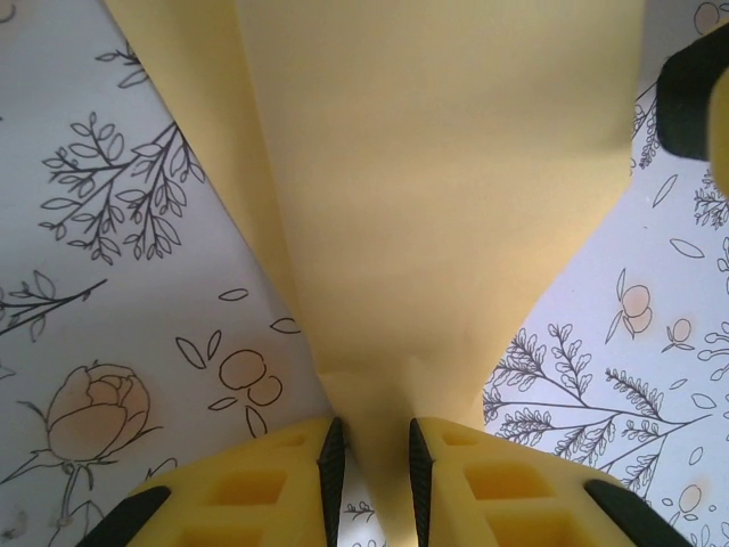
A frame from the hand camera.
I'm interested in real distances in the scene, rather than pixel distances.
Query: How far does pixel [70, 206] sit from pixel [194, 400]?
Result: 0.041 m
Query: How far does pixel [29, 39] sit from pixel [189, 426]?
Result: 0.071 m
Query: How far does pixel [608, 260] sit from pixel [402, 430]?
Result: 0.067 m
Query: Camera distance of pixel [194, 400]?
Result: 0.085 m
